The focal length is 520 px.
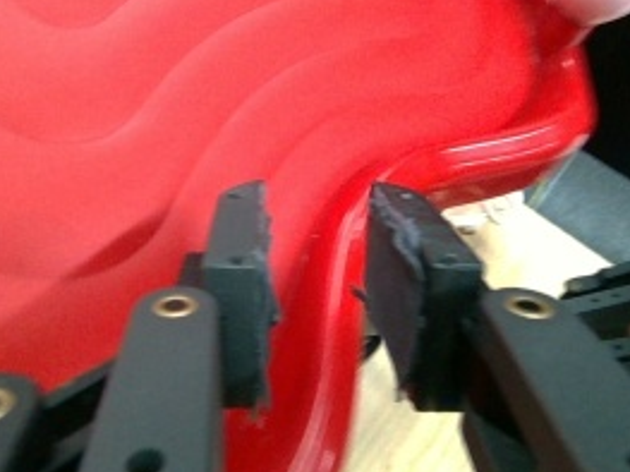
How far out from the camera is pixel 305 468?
0.349 ft

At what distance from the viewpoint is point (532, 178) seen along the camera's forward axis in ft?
0.598

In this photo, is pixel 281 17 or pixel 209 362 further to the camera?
pixel 281 17

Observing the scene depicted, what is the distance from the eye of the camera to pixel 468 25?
0.643 feet

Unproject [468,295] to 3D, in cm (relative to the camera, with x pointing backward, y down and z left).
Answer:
(-8.0, 0.9, -2.2)

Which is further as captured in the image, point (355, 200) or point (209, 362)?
point (355, 200)

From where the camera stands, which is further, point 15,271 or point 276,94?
point 276,94

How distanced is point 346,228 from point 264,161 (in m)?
0.030

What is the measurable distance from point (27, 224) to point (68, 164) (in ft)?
0.056

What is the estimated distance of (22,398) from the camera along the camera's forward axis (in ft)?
0.186

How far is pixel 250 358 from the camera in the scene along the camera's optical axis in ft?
0.259

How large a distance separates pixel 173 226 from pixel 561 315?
0.091 m

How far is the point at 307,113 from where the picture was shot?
0.503 ft

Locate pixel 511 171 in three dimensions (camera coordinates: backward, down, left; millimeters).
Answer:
(-171, -21, -62)

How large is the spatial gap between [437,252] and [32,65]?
0.329ft

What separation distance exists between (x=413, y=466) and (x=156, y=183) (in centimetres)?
37.2

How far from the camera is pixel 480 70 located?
0.640ft

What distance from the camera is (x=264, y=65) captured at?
0.491 ft

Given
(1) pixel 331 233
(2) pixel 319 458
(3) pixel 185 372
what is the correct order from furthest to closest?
(1) pixel 331 233, (2) pixel 319 458, (3) pixel 185 372

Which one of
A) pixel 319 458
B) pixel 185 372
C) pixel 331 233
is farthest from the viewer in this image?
pixel 331 233

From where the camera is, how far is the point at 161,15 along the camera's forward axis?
13.3 centimetres

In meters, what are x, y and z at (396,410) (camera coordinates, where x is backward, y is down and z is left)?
(-0.444, 0.145, -0.066)

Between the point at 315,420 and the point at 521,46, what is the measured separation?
171 millimetres
